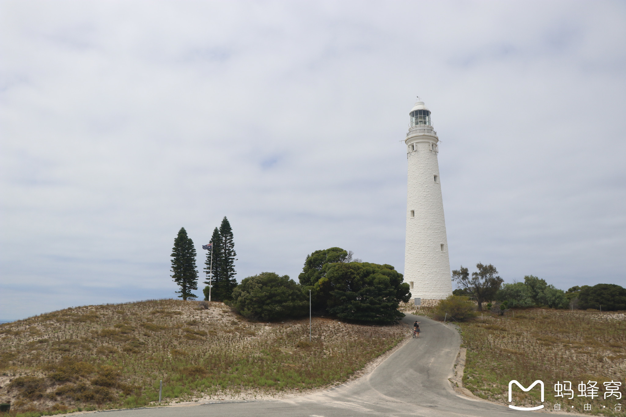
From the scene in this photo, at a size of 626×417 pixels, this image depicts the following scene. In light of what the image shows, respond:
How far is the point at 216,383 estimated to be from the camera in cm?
1698

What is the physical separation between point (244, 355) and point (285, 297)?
880 cm

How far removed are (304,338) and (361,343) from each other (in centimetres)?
397

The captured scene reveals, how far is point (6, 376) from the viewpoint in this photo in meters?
16.0

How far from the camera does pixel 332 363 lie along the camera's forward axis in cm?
2066

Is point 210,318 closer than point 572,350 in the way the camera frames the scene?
No

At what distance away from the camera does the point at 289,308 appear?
29562 mm

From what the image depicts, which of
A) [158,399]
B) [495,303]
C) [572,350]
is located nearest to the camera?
[158,399]

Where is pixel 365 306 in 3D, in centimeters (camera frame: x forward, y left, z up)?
(3014, -426, -800)

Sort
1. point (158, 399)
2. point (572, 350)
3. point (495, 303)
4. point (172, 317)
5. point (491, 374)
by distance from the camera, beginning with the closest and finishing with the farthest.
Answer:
point (158, 399), point (491, 374), point (572, 350), point (172, 317), point (495, 303)

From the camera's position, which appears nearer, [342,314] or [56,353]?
[56,353]

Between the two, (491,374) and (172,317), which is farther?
(172,317)

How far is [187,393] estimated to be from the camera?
627 inches

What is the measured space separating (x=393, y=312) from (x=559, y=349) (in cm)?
1179

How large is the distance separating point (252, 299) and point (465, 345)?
1605 centimetres

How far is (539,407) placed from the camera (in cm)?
1419

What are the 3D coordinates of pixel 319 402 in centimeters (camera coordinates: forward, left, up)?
(1486, -26, -781)

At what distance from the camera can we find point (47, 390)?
15328mm

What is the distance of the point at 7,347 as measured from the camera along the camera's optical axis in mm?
19812

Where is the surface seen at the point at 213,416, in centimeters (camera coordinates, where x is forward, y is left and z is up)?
(1259, 339, -712)

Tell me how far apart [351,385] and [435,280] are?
22.2 meters

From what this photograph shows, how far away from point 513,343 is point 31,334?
98.2 feet

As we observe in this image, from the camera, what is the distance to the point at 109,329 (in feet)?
78.4
